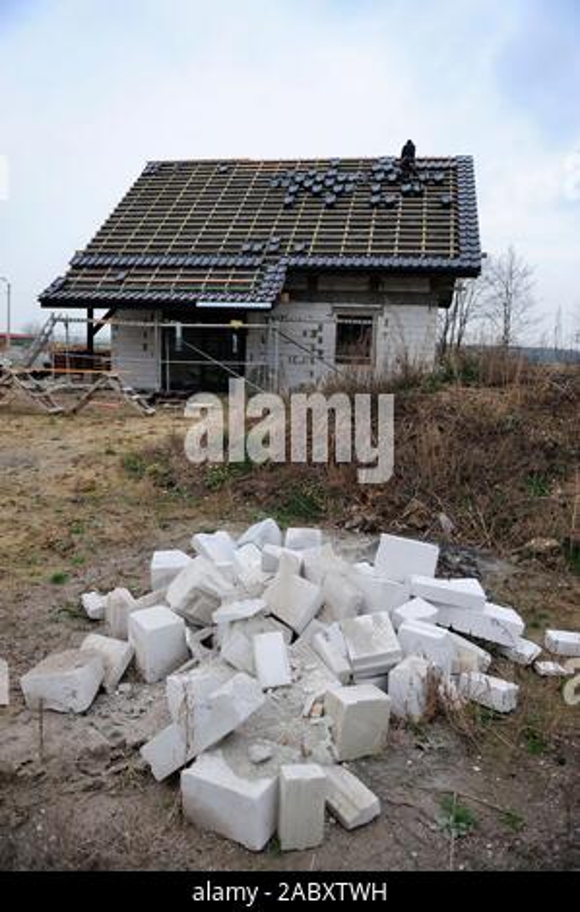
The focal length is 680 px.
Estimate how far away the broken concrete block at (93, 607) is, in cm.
459.2
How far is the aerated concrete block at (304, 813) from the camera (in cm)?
270.3
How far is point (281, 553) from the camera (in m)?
4.74
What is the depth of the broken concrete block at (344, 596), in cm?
418.0
